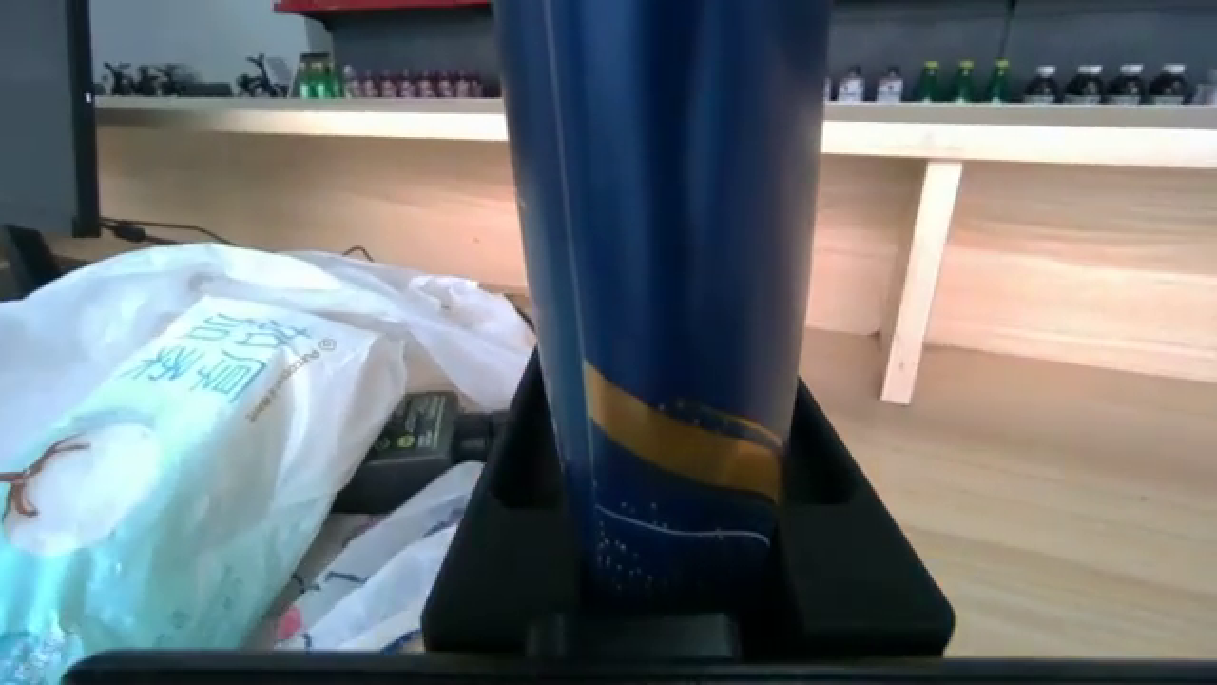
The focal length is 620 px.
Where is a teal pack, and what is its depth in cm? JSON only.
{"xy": [175, 486], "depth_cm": 20.8}
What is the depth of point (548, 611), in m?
0.065
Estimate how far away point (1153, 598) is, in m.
0.284
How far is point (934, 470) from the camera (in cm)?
36.9
